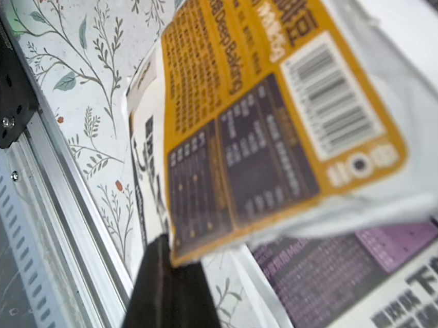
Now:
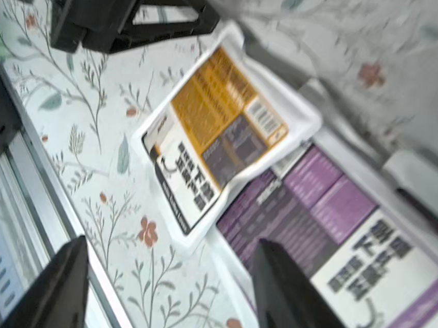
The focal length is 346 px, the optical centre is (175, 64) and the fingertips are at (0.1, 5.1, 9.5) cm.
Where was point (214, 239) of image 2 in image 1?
[236, 246]
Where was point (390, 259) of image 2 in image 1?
out of view
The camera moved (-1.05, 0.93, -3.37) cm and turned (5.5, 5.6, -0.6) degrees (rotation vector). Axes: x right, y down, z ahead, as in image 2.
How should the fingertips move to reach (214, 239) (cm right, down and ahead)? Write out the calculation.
In image 1: (236, 246)
Lens distortion: small
Without the rotation = (236, 246) rotated by (-5.5, -5.6, 0.6) degrees = (202, 289)
Disparity in y = 289 - 239 = 50 px
Pixels from centre = 289 - 64 = 225 px
Depth = (focal length · move down - pixels from centre · move ahead) / disparity = (346 · 0.93 - 225 · (-3.37)) / 50 = (321.78 - (-758.25)) / 50 = 1080.03 / 50 = 21.6 cm
Right of the camera ≈ 2.4 cm
Down from the camera ≈ 10.2 cm
Offset = (right, down, depth) - fingertips = (2.4, 10.2, 21.6) - (0.1, 5.1, 9.5) = (2.3, 5.1, 12.1) cm
Is that point where the fingertips would close? no
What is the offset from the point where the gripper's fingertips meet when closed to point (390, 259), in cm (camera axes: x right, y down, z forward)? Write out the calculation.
In image 1: out of view, so can't triangulate
Estimated depth ≈ 16.0 cm
Right of the camera ≈ 10.0 cm
Down from the camera ≈ 8.5 cm
Offset = (right, down, depth) - fingertips = (10.0, 8.5, 16.0) - (0.1, 5.1, 9.5) = (9.9, 3.4, 6.5) cm
Is that point where the fingertips would close? no
